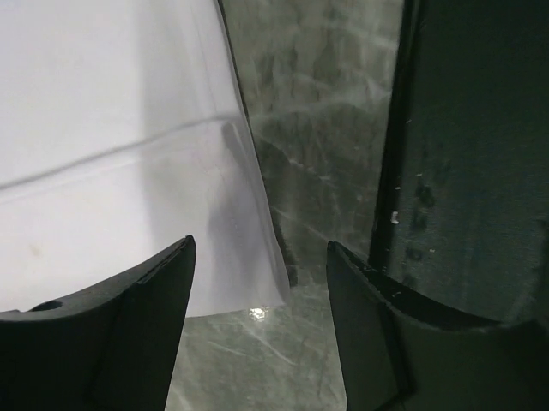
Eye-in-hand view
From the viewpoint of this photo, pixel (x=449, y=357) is 5.0 cm away.
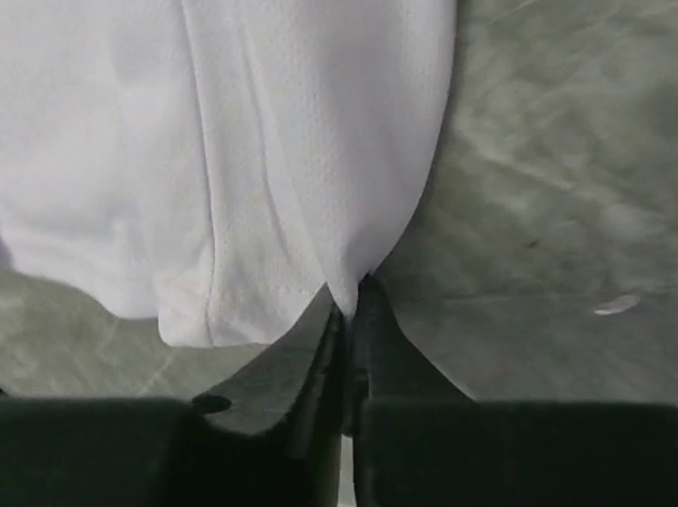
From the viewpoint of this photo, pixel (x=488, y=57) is 10.6 cm away.
